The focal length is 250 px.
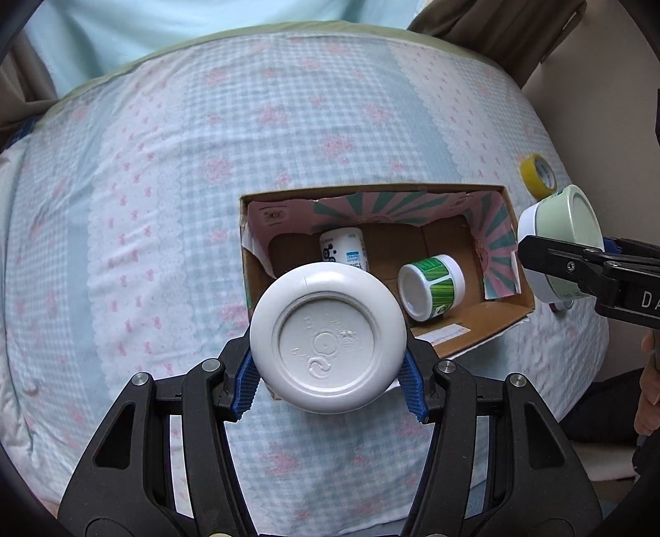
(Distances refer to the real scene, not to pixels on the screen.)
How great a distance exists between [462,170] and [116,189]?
0.551 m

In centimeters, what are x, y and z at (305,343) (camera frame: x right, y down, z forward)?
(-0.9, 3.1, 8.2)

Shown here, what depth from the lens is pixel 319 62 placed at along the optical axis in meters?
0.374

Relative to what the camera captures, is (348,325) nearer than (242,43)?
Yes

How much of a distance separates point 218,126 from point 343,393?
37.6cm

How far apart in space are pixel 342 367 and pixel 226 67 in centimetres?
50.0

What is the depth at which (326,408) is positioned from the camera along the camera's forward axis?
7.7 centimetres

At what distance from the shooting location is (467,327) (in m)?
0.242

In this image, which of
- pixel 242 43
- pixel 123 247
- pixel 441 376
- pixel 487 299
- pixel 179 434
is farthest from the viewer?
pixel 242 43

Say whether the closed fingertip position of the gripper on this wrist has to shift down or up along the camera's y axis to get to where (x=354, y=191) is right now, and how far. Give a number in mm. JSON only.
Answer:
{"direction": "up", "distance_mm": 90}

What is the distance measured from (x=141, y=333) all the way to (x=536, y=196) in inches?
28.03

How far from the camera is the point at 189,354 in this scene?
24.9 cm

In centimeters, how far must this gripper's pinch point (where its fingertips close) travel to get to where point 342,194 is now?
12.9

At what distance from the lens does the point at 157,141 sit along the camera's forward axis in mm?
297

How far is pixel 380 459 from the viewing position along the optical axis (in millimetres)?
248

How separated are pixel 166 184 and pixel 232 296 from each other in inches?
7.21

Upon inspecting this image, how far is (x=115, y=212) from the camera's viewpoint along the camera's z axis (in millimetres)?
265

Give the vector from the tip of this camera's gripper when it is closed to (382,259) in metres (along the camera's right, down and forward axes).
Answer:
(0.064, -0.027, 0.178)

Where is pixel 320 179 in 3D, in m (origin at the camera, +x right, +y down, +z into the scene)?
(-0.013, -0.095, 0.321)

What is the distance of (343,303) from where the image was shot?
0.289ft

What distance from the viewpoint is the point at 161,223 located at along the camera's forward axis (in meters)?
0.276

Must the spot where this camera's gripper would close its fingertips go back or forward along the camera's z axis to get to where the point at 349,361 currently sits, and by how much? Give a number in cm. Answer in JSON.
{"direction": "back", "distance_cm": 5.0}

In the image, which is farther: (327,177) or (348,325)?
(327,177)

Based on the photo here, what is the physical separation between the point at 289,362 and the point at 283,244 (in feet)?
0.715

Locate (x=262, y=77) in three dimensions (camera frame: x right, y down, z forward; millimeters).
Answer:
(-116, -300, 349)

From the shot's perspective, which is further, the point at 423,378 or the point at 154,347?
the point at 154,347

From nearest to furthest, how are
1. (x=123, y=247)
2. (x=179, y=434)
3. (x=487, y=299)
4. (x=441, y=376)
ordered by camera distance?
(x=441, y=376) → (x=179, y=434) → (x=123, y=247) → (x=487, y=299)
